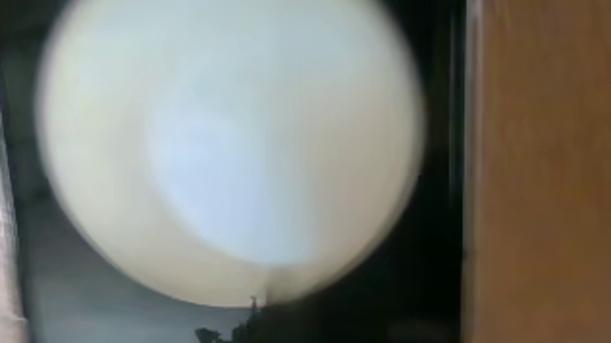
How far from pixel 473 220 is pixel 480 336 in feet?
0.435

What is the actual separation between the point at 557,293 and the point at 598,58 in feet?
0.636

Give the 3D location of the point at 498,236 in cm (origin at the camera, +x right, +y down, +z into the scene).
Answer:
(10.9, 3.6, 36.4)

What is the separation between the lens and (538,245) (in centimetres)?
37.8

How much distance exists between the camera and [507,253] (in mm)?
377

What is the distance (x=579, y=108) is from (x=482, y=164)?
0.168 feet

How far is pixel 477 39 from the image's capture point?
0.262m

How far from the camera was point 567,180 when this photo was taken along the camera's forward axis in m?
0.339

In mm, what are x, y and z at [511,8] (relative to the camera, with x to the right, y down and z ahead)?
(82, -66, 255)

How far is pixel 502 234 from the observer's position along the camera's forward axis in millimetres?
364

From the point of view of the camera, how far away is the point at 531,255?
15.10 inches

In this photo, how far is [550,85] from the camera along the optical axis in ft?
0.948

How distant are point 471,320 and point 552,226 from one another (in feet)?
0.317

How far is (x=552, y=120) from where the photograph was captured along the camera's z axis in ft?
1.002

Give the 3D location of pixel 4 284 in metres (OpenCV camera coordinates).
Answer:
(-0.156, 0.059, 0.316)

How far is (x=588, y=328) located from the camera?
0.464 m
